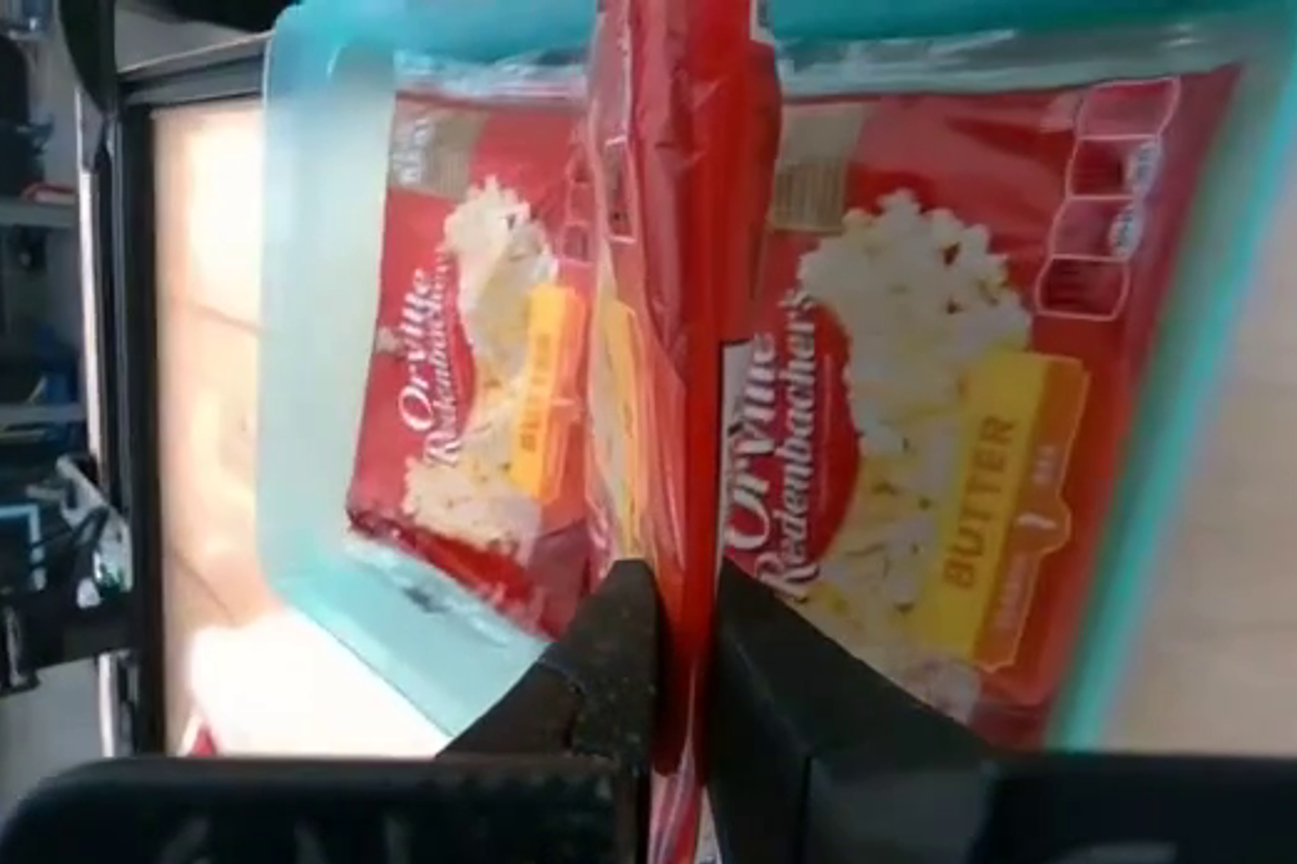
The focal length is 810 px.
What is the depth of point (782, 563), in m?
0.19
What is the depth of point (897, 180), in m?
0.16
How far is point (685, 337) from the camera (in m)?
0.09
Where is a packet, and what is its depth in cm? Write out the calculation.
Position in the image: (471, 424)
Endpoints: (467, 587), (476, 67)
Size in the image = sqrt((476 - 467)^2 + (587 - 67)^2) = 520 px
True size: about 15.6 cm
Depth = focal length * true size / size in the image = 810 * 15.6 / 520 = 24.3 cm
